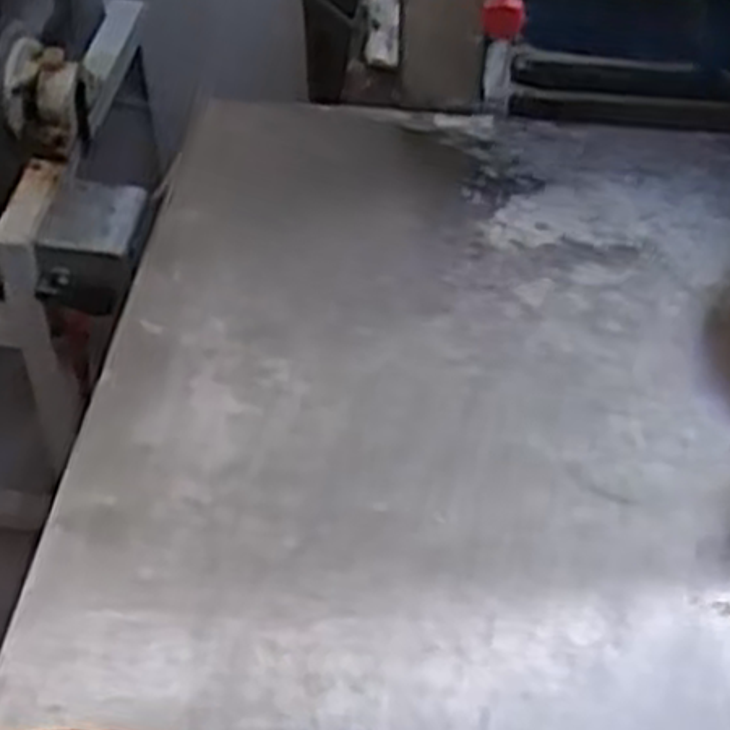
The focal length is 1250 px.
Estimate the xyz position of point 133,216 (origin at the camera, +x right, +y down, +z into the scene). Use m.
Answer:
(-0.203, -0.133, 1.128)

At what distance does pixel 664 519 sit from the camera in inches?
23.58

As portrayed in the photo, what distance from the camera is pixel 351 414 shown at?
2.111 feet

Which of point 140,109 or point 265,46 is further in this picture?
point 265,46

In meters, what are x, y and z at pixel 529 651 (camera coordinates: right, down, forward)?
(0.072, 0.124, 0.553)

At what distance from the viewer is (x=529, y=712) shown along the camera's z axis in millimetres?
535

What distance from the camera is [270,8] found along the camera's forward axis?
1.476 meters

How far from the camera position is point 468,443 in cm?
62.6

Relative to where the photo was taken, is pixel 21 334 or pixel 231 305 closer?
pixel 231 305

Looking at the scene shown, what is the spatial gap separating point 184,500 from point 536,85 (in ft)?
1.449

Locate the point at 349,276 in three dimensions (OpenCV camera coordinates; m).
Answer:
(-0.008, -0.050, 0.708)

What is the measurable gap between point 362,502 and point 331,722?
4.30 inches

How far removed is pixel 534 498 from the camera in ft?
1.985

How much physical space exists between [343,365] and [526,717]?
0.691ft

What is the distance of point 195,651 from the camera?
55.9 centimetres

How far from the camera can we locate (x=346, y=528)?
598 mm

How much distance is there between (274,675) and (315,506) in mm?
86

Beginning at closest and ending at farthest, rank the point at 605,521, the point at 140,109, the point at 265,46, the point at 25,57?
1. the point at 605,521
2. the point at 25,57
3. the point at 140,109
4. the point at 265,46

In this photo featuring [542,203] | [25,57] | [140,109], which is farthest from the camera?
[140,109]

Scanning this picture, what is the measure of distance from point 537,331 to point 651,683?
0.209 metres

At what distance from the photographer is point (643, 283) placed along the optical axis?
70.9 centimetres

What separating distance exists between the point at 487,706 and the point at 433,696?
2.3 cm

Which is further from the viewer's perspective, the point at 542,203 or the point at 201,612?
the point at 542,203
